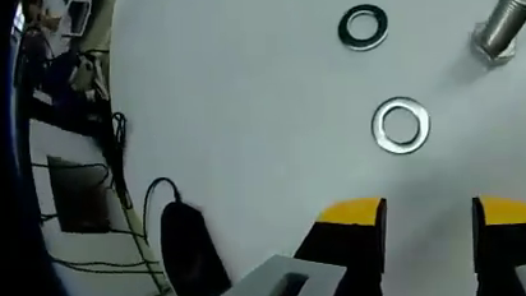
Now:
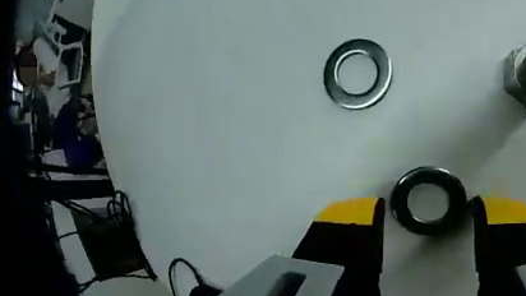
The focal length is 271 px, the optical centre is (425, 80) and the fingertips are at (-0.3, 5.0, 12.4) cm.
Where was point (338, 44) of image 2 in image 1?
[353, 6]
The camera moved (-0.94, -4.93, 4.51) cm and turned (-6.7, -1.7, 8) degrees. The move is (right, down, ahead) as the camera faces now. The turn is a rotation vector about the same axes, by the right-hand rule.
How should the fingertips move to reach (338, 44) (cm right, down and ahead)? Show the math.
Match in image 1: (353, 6)
Lens distortion: small
Corrected for the turn = (353, 6) rotated by (6.7, 1.7, -8) degrees = (347, -18)
Disparity in y = -18 − 44 = -62 px
Pixels from centre = -18 − 80 = -98 px
Depth = (focal length × move down − pixels from centre × move ahead) / disparity = (271 × (-4.93) − (-98) × 4.51) / (-62) = (-1336.03 − (-441.98)) / (-62) = -894.05 / (-62) = 14.4 cm
Right of the camera ≈ -4.9 cm
Down from the camera ≈ -2.0 cm
From the fingertips = (right, down, depth) − fingertips = (-4.9, -2.0, 14.4) − (-0.3, 5.0, 12.4) = (-4.6, -7.0, 2.0) cm
Between the fingers? no
